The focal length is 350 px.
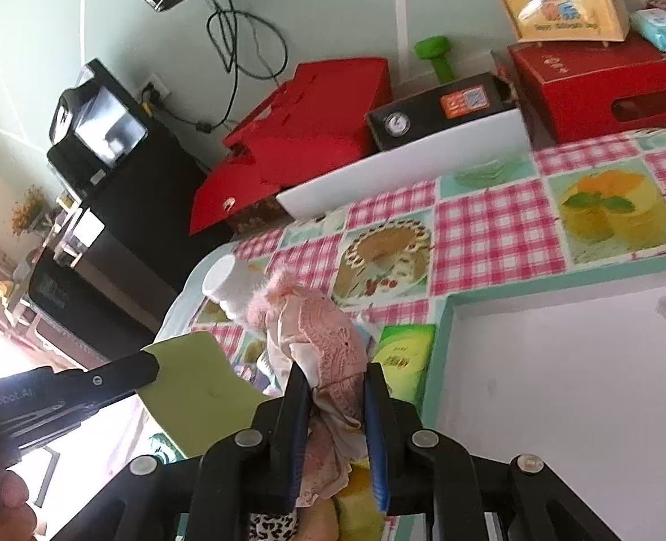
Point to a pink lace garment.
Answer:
(320, 335)

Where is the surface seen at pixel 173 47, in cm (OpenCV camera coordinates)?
(-40.4, -57.4, 68.2)

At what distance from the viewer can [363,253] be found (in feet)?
1.276

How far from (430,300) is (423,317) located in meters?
0.018

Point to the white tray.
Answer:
(608, 380)

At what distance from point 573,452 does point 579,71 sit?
0.445m

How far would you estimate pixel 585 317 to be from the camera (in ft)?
0.633

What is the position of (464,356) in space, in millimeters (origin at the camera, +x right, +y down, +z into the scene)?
(96, 63, 235)

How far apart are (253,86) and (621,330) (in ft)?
2.717

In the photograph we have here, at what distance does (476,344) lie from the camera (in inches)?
9.29

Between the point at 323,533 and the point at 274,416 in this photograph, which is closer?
the point at 274,416

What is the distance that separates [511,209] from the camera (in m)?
0.300

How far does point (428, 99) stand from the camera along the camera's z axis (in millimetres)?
391

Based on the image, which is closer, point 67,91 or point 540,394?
point 540,394

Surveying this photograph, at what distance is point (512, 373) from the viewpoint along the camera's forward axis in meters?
0.204

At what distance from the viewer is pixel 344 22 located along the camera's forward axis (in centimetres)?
57.2

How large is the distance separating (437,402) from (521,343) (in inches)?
2.91

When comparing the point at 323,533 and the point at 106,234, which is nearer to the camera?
the point at 323,533

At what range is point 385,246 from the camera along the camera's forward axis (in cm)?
37.5
